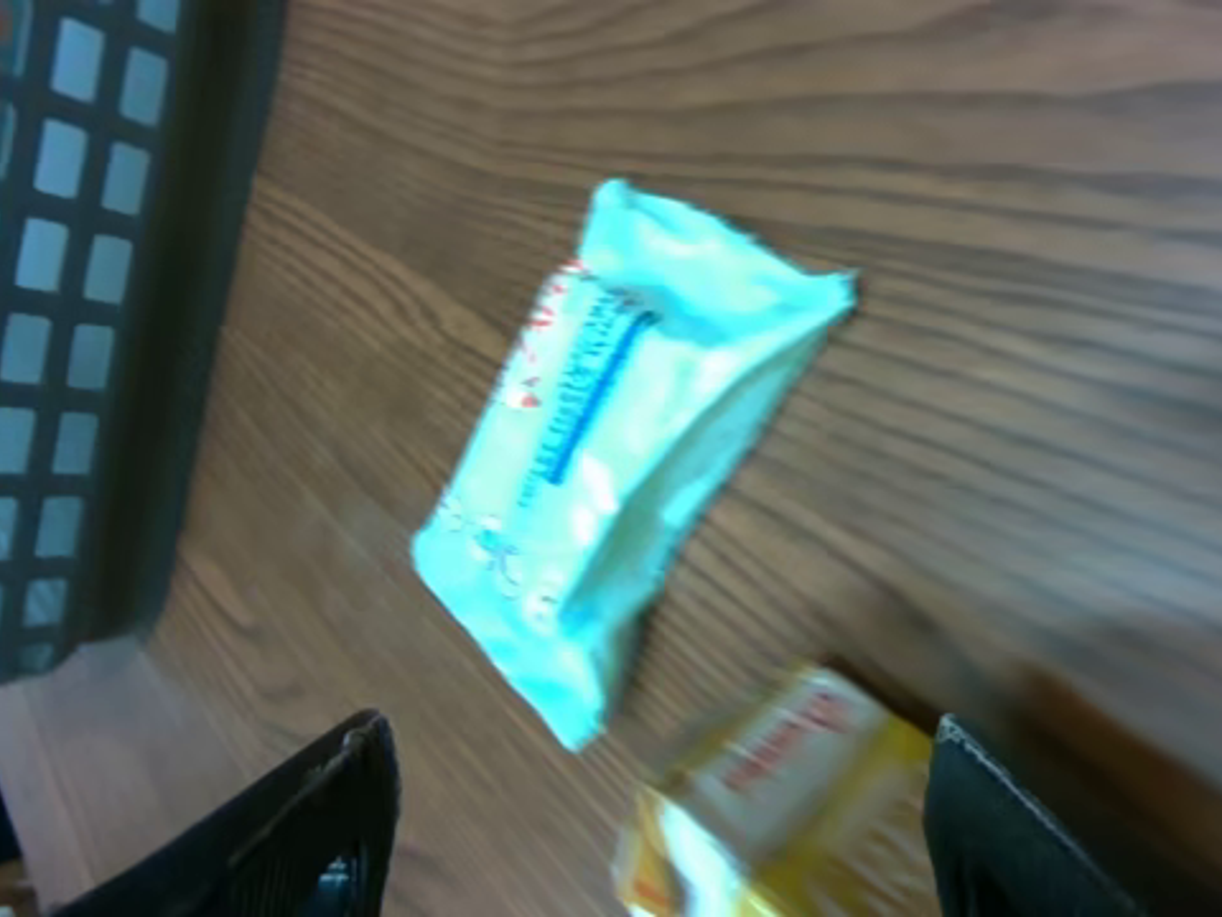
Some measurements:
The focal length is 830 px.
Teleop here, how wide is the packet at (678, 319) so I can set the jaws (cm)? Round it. 6 cm.
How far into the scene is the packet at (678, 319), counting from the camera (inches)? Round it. 8 in.
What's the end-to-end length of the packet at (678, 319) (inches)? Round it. 5 in.
